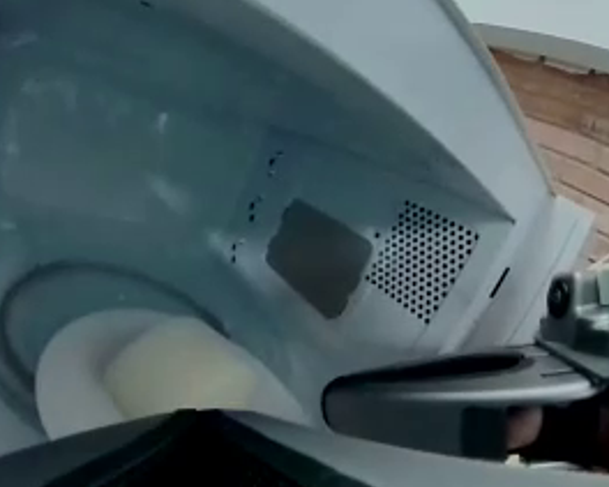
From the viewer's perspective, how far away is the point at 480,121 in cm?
12.4

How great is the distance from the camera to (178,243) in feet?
1.221

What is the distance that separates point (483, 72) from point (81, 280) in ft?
0.911

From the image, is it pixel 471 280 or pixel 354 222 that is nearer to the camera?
pixel 471 280

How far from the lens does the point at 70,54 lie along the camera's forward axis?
8.55 inches

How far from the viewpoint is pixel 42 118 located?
23.0cm

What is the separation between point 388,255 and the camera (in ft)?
0.848

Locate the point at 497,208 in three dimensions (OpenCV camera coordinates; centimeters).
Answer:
(10.4, -1.8, 18.9)

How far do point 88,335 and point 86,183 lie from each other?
18.7 centimetres

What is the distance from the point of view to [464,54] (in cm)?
10.1

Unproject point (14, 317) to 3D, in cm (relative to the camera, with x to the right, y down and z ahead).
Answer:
(-17.3, 4.8, 16.2)

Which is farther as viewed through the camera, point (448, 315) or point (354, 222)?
point (354, 222)

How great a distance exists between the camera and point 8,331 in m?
0.149

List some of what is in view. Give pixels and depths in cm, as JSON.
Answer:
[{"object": "pale plate", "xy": [65, 375], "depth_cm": 13.4}]

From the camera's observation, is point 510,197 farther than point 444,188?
No

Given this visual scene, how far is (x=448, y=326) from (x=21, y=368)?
24.9 centimetres

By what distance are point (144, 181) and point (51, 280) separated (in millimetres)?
148

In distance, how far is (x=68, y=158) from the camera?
0.859ft
